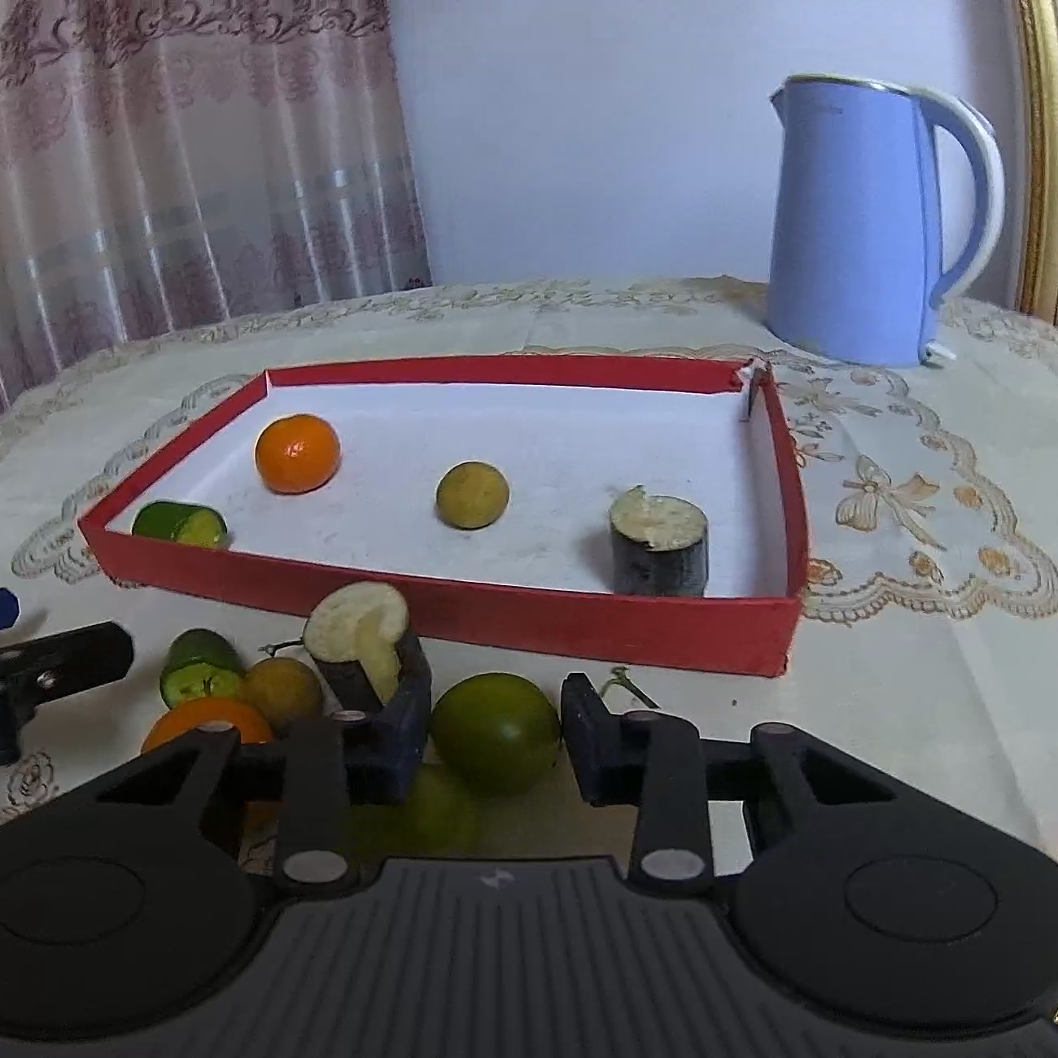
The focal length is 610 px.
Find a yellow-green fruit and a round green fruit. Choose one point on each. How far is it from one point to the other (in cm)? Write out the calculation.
Yellow-green fruit: pixel (471, 495), depth ≈ 25.5 cm
Round green fruit: pixel (496, 745), depth ≈ 13.1 cm
Offset in the image plane ≈ 6.6 cm
Depth offset = 25.5 - 13.1 = 12.4 cm
Total distance = sqrt(offset in the image plane^2 + depth offset^2) = sqrt(6.6^2 + 12.4^2) = 14.0 cm
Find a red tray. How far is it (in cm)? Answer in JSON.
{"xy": [582, 623], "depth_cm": 18.8}
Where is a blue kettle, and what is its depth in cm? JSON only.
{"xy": [875, 220], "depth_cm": 33.9}
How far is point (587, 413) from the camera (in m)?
0.34
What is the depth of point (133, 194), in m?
0.81
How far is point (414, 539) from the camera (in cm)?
26.6
